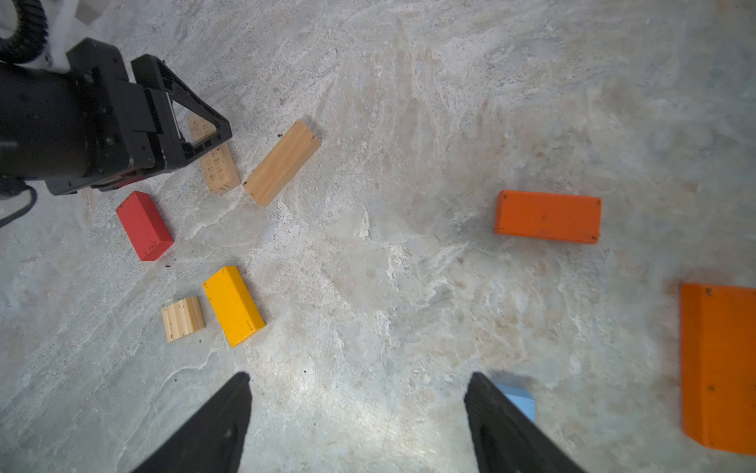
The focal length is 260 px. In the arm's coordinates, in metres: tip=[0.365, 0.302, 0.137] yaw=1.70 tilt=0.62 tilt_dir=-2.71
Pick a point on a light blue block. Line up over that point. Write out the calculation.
Light blue block: pixel (523, 396)
Spot straight below the gripper: (394, 323)
Error right in the picture: about 0.091 m
Error up in the picture: about -0.040 m
Picture right, in the arm's axes = (cos(yaw), sin(yaw)) = (cos(1.70), sin(1.70)) = (-0.129, 0.992)
Picture up, in the arm's axes = (-sin(yaw), cos(yaw)) = (-0.992, -0.129)
Move = error right * picture right + error up * picture up = 0.091 * (-0.129, 0.992) + (-0.040) * (-0.992, -0.129) = (0.028, 0.095) m
Goal = tip + move = (0.365, 0.302) + (0.028, 0.095) = (0.393, 0.397) m
Length of the move = sqrt(0.028^2 + 0.095^2) = 0.099 m
Lined up to begin with (within 0.02 m)? 0.099 >= 0.02, so no
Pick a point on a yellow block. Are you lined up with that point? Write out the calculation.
Yellow block: pixel (232, 302)
Spot straight below the gripper: (394, 323)
Error right in the picture: about -0.138 m
Error up in the picture: about 0.013 m
Picture right, in the arm's axes = (cos(yaw), sin(yaw)) = (cos(1.70), sin(1.70)) = (-0.129, 0.992)
Picture up, in the arm's axes = (-sin(yaw), cos(yaw)) = (-0.992, -0.129)
Move = error right * picture right + error up * picture up = -0.138 * (-0.129, 0.992) + 0.013 * (-0.992, -0.129) = (0.005, -0.139) m
Goal = tip + move = (0.365, 0.302) + (0.005, -0.139) = (0.370, 0.163) m
Length of the move = sqrt(0.005^2 + (-0.139)^2) = 0.139 m
Lined up (within 0.02 m)? 0.139 >= 0.02, so no
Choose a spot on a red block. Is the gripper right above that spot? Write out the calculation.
Red block: pixel (143, 224)
Spot straight below the gripper: (394, 323)
Error right in the picture: about -0.239 m
Error up in the picture: about 0.080 m
Picture right, in the arm's axes = (cos(yaw), sin(yaw)) = (cos(1.70), sin(1.70)) = (-0.129, 0.992)
Picture up, in the arm's axes = (-sin(yaw), cos(yaw)) = (-0.992, -0.129)
Move = error right * picture right + error up * picture up = -0.239 * (-0.129, 0.992) + 0.080 * (-0.992, -0.129) = (-0.049, -0.247) m
Goal = tip + move = (0.365, 0.302) + (-0.049, -0.247) = (0.316, 0.055) m
Length of the move = sqrt((-0.049)^2 + (-0.247)^2) = 0.252 m
Lined up (within 0.02 m)? 0.252 >= 0.02, so no
